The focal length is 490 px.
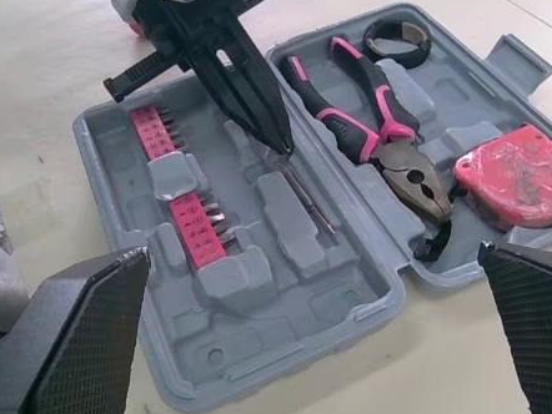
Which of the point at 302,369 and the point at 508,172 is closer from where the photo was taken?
the point at 302,369

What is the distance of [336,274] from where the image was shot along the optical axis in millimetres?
245

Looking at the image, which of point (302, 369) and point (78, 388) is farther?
point (302, 369)

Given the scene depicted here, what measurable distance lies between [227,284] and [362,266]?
0.067 m

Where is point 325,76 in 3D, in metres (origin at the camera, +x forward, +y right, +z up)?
(0.334, 0.033, 0.087)

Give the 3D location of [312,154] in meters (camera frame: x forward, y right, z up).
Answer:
(0.280, 0.021, 0.029)

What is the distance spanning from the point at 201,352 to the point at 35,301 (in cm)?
16.6

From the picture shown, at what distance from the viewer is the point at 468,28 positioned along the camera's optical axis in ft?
1.234

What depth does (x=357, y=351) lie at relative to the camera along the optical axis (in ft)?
0.772

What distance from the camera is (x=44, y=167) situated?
312 millimetres

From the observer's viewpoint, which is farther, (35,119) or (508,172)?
(35,119)

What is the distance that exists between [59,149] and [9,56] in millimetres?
120

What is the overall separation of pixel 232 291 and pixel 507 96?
20.4cm

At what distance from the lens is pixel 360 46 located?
1.145 feet

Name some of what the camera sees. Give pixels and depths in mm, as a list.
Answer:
- pink-and-black pliers [412, 173]: 272 mm
- black tape roll [399, 43]: 349 mm
- pink tape measure [523, 175]: 259 mm

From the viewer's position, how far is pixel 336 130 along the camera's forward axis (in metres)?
0.291

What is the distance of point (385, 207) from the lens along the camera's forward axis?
0.849 ft

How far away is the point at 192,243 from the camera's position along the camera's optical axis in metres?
0.251
